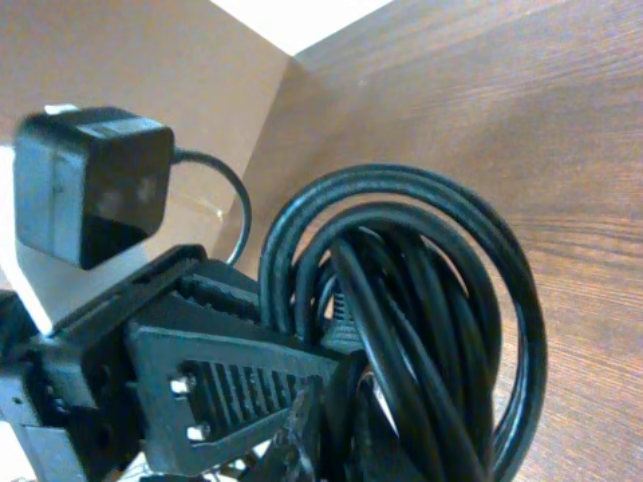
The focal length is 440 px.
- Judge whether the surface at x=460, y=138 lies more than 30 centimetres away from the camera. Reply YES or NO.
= YES.
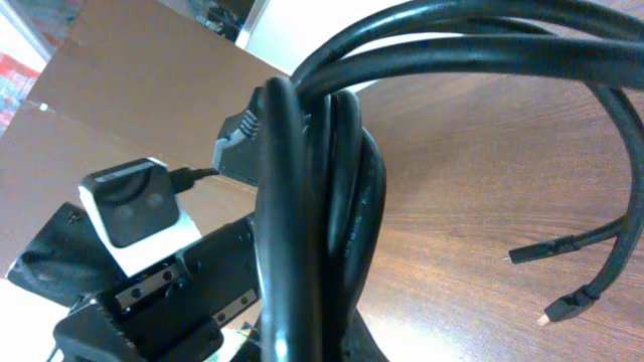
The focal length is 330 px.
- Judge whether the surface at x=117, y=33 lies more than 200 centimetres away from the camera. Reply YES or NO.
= NO.
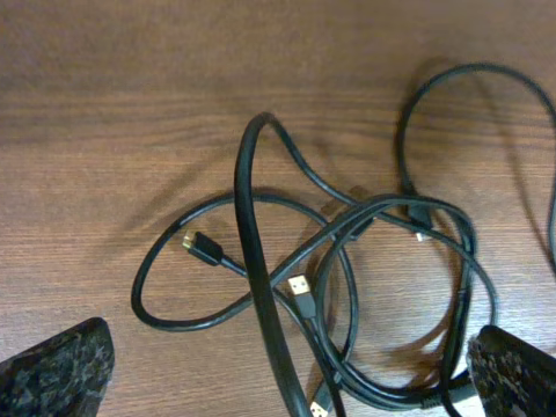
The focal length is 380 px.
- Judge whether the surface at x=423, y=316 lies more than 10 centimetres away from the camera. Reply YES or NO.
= YES.
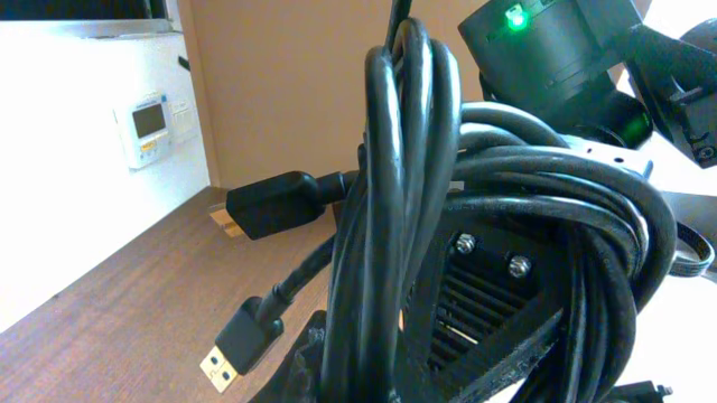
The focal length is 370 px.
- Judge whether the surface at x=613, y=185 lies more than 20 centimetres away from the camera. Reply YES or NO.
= NO.
